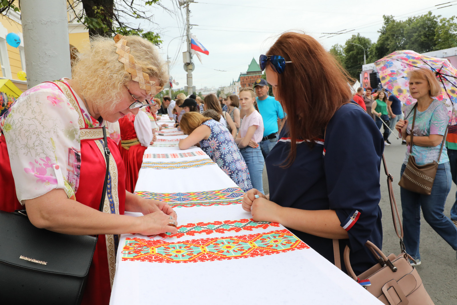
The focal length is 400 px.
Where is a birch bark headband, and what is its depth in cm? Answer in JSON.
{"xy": [134, 67], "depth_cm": 137.3}
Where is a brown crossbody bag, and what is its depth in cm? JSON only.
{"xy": [389, 267], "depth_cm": 132.1}
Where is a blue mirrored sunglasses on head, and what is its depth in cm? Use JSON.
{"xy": [274, 61], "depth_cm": 136.9}
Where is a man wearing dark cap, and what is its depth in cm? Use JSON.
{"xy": [268, 116], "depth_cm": 413.5}
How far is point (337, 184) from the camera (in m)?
1.26
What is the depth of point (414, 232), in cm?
242.8
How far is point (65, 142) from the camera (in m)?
1.28
